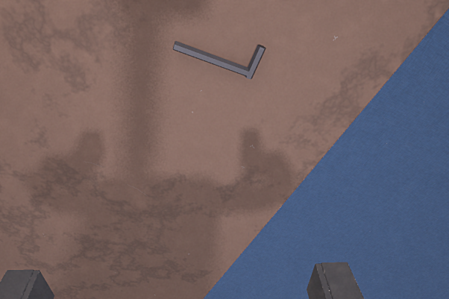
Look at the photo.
<question>Measure how far the hex key is from the gripper's fingertips.
[A] 23.0cm [B] 14.1cm</question>
<answer>A</answer>
<question>Which is closer to the manipulator's fingertips, point column 59, row 120 or point column 256, row 32?
[A] point column 256, row 32 [B] point column 59, row 120</question>
<answer>A</answer>
<question>How far to the left or right of where the gripper is pointing is point column 242, row 87?
[A] 4.7cm left [B] 4.7cm right</question>
<answer>B</answer>
<question>Approach-axis distance from fingertips to point column 242, row 87, please.
[A] 15.3cm [B] 23.4cm</question>
<answer>B</answer>
